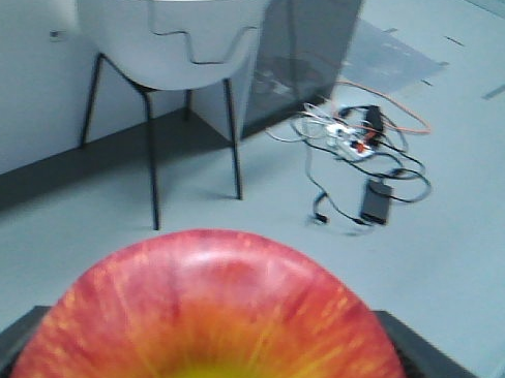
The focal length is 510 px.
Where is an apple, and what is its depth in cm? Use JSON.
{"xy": [205, 357], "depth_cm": 9.1}
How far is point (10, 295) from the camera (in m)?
1.481
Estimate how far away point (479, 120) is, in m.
2.474
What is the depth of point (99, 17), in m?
1.361
